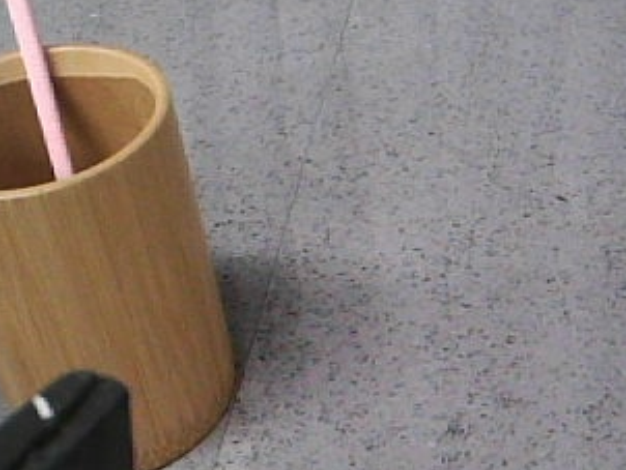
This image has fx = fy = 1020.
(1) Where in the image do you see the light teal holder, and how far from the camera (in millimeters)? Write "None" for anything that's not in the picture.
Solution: None
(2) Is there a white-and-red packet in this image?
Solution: nope
(3) Point to the bamboo holder, then give the depth in millimeters. Write "None" for anything that's not in the picture.
Solution: <71, 255>, 306 mm
(4) What distance separates the spot at pixel <490, 297> from the camera? Measure in millimeters. Use a full sentence.
Solution: The depth of the spot at pixel <490, 297> is 415 mm.
